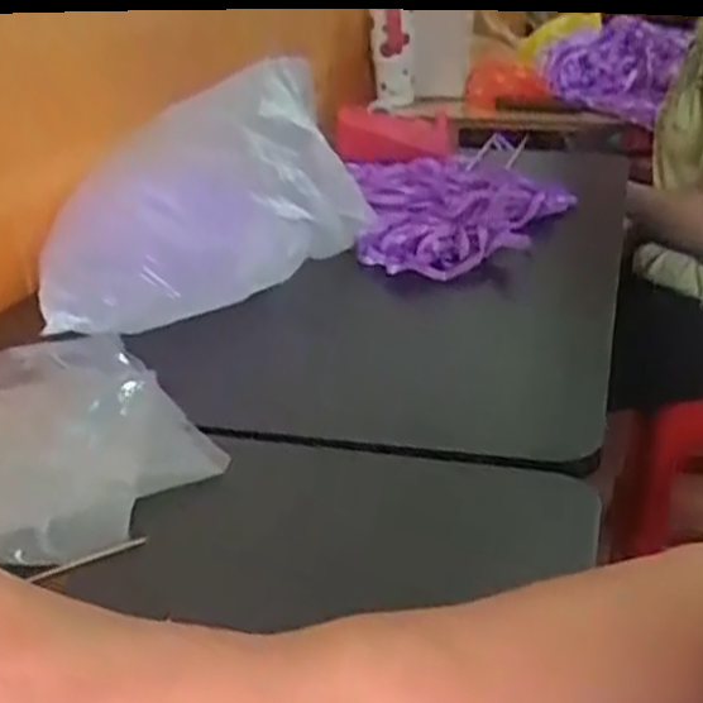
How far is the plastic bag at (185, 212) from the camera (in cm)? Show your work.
Edge pixels: (42, 331), (353, 176)
Physical span ≈ 28.4 cm
Span in the image = √((353 − 42)² + (331 − 176)²) = 347 px
Focal length ≈ 870 px
Distance from the camera = focal length × physical span / span in the image = 870 × 28.4 / 347 = 71.2 cm
